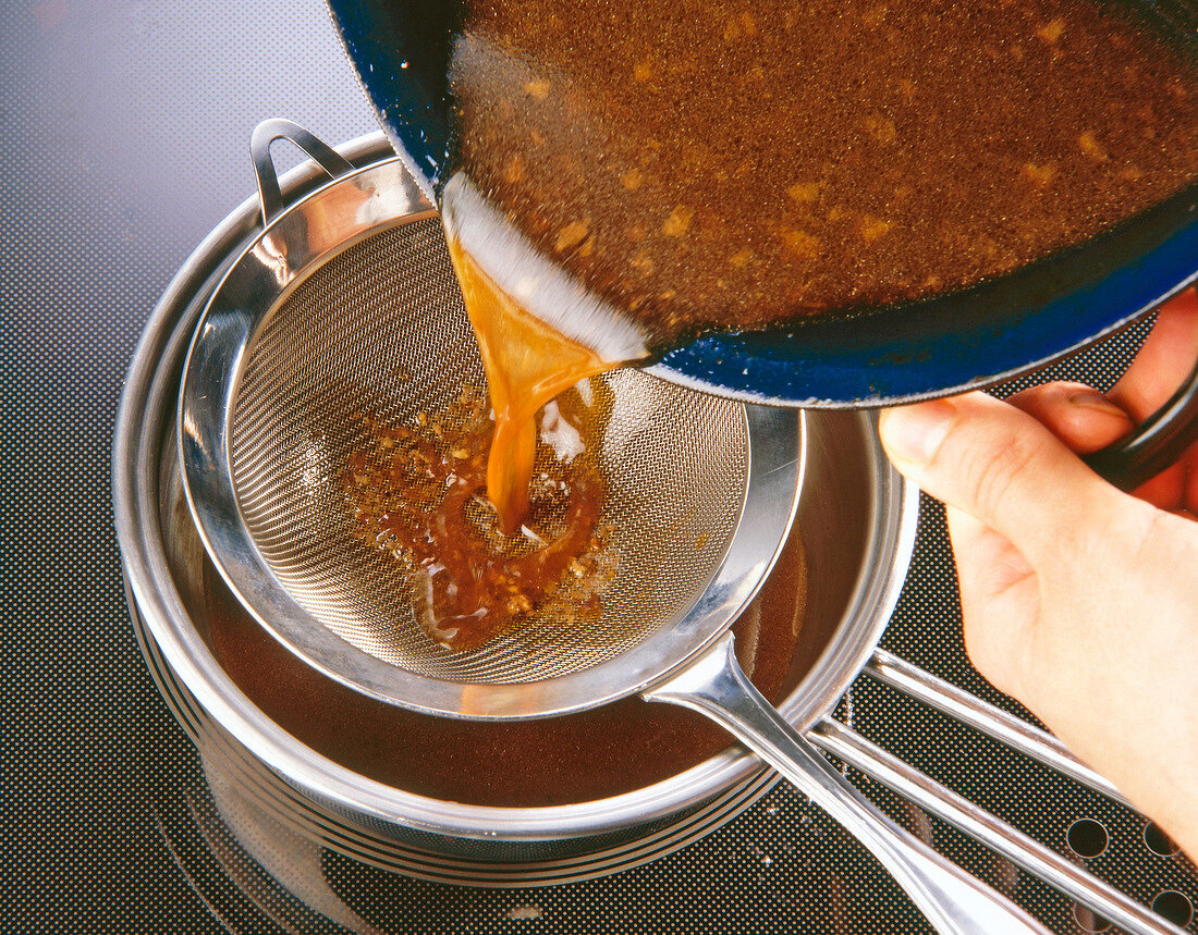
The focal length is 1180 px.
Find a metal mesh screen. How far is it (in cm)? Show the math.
Pixel: (420, 373)
Opposite edges: (244, 378), (711, 567)
Span in pixels = √((711 − 244)² + (567 − 378)²) = 504 px
Real span ≈ 13.6 cm
Distance from the camera = focal length × real span / span in pixels = 1180 × 13.6 / 504 = 31.8 cm
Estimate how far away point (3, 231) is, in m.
0.33
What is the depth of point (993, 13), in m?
0.21
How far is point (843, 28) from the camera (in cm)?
21.3
